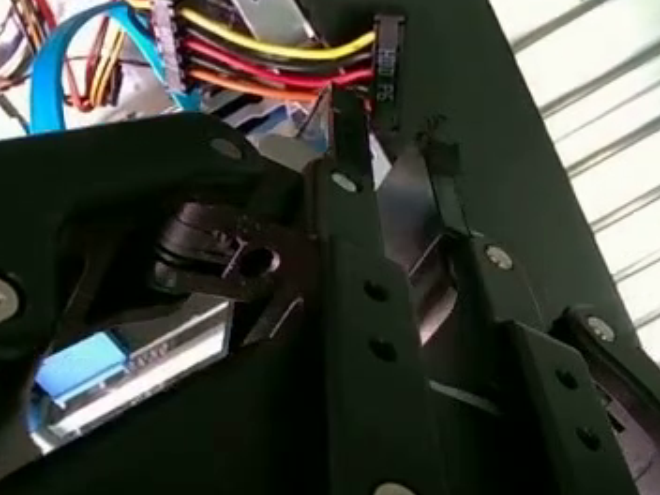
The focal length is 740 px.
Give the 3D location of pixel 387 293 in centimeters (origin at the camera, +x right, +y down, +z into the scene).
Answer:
(0.7, 0.6, 9.3)

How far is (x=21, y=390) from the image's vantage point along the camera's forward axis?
7.1cm

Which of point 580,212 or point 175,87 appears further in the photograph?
point 580,212

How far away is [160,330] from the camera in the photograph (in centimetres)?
22.0

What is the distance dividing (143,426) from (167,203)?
0.037 metres

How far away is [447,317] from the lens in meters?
0.116

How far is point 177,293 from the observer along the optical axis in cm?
10.9

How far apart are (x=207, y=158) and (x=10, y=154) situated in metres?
0.028

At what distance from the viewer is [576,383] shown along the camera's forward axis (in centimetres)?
9.4

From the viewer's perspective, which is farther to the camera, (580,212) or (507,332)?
(580,212)

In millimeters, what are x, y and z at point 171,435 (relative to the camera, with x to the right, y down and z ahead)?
(-15, 18, 72)

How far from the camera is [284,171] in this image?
0.386 ft

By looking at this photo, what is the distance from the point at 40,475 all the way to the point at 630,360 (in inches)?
3.51

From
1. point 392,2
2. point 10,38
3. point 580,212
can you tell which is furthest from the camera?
point 10,38

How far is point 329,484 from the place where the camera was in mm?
65

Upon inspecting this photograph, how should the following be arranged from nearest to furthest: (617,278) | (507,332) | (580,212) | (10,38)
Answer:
(507,332) → (580,212) → (10,38) → (617,278)

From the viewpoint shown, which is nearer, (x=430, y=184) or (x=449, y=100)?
(x=430, y=184)

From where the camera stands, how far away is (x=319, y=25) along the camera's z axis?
0.526ft

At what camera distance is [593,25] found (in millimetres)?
355

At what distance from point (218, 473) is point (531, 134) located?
5.30 inches

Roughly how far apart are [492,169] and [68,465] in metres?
0.141

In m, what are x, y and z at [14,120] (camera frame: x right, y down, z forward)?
(-0.141, -0.057, 0.328)
